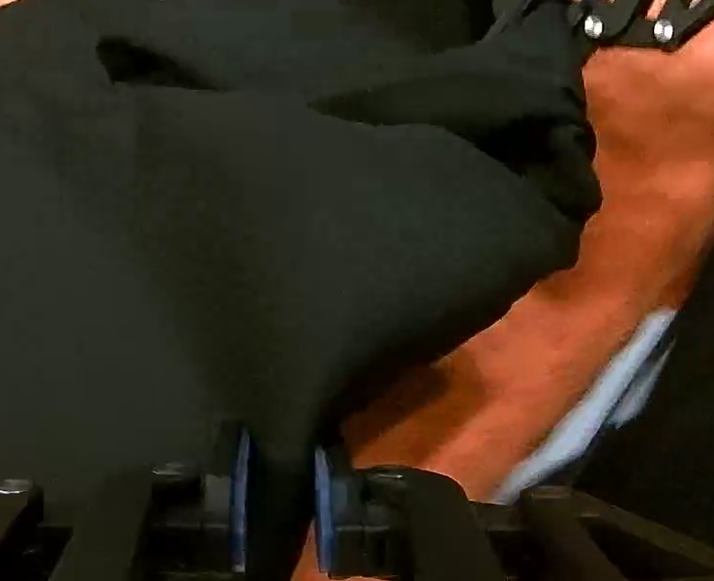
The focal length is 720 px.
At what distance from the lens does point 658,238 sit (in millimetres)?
361

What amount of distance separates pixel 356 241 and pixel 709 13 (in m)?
0.171

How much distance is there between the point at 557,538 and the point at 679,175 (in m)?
0.371

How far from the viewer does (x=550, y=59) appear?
0.251 metres

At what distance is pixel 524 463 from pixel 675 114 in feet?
0.932

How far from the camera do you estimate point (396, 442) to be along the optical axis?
0.846ft

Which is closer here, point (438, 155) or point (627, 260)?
point (438, 155)

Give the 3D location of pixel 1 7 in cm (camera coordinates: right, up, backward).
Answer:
(-17.7, 14.3, -31.6)

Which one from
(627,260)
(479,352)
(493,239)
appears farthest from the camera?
(627,260)

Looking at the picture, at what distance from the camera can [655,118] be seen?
427mm

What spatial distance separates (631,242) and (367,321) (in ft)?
0.733

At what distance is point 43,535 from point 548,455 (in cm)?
22.7

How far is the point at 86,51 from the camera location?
288 millimetres

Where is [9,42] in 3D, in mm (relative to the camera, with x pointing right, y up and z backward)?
(-157, 114, -292)

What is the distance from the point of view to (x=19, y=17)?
0.309 meters

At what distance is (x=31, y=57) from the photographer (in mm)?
283

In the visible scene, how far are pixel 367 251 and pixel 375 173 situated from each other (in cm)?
2.8

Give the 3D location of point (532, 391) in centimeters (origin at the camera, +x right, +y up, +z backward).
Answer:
(7.1, -4.1, -28.6)

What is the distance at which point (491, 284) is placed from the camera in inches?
7.66

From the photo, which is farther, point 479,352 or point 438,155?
point 479,352

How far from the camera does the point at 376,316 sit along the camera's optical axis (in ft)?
0.592

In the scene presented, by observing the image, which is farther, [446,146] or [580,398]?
[580,398]

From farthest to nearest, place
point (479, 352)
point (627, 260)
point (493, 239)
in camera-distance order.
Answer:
point (627, 260) > point (479, 352) > point (493, 239)
